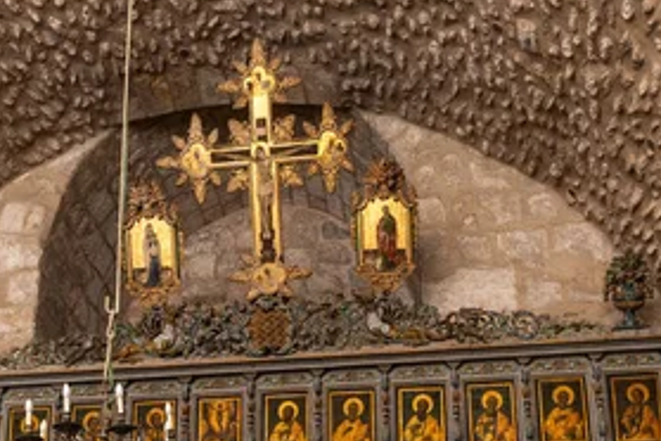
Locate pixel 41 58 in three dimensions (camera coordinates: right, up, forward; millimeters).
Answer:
(-2257, 1269, 9196)

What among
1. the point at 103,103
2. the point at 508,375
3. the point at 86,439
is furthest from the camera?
the point at 103,103

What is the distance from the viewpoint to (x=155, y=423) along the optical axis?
333 inches

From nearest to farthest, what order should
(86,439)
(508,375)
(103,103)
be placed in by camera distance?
(86,439) → (508,375) → (103,103)

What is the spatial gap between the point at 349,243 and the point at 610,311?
286cm

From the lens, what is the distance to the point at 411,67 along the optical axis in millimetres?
9390

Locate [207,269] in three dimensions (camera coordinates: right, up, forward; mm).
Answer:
(-1156, -456, 11115)

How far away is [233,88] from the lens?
8.52 meters

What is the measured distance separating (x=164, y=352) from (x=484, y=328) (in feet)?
7.52

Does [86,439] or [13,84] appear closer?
[86,439]

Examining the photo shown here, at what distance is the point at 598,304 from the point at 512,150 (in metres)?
1.38

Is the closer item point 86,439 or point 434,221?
point 86,439

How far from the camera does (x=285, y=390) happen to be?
844 cm

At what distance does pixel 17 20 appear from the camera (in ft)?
28.9

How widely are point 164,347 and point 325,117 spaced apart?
2.03 m

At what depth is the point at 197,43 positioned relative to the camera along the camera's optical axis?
9.60 metres

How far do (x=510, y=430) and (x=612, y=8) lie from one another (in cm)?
282

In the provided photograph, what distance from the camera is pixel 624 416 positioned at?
806 centimetres

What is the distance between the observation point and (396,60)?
9.39m

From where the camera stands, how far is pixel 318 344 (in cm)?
855

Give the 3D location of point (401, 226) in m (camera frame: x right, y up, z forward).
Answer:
(0.51, -0.04, 8.66)

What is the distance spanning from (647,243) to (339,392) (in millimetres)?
2385
